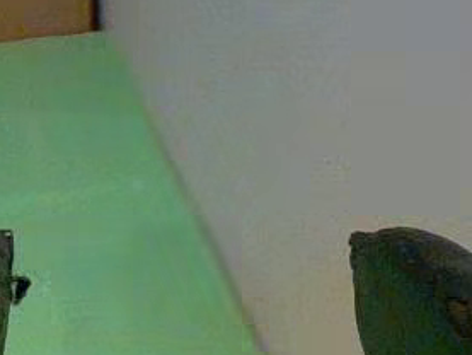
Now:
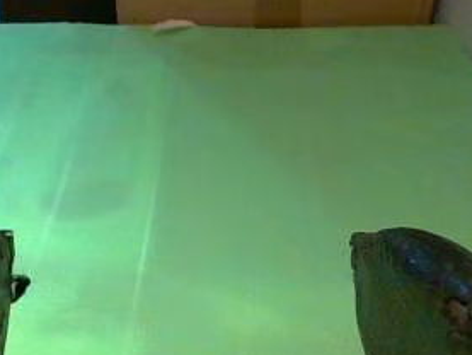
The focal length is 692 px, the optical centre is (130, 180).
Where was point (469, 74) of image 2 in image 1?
[125, 105]
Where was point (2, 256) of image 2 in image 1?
on the gripper
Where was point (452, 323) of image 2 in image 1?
on the gripper
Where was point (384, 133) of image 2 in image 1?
out of view
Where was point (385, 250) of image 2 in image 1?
on the gripper
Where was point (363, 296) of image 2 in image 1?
on the gripper
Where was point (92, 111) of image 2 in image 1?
out of view
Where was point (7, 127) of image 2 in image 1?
out of view
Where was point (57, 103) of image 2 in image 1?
out of view
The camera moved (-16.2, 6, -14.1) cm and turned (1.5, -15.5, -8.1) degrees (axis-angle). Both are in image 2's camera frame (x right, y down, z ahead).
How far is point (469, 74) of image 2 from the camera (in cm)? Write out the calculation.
Same point in image 1: (125, 105)
Lens distortion: small
With the camera's turn undone = (125, 105) rotated by (-1.5, 15.5, 8.1) degrees = (326, 135)
Shift in x = 326 − 469 = -143 px
Pixels from centre = 326 − 130 = 196 px
Depth = (focal length × move right − pixels from centre × move ahead) / shift = (692 × (-16.2) − 196 × (-14.1)) / (-143) = (-11210.4 − (-2763.6)) / (-143) = -8446.8 / (-143) = 59.1 cm
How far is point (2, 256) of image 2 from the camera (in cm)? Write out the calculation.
Same point in image 1: it moves with the camera, so can't triangulate
Depth ≈ 9.3 cm
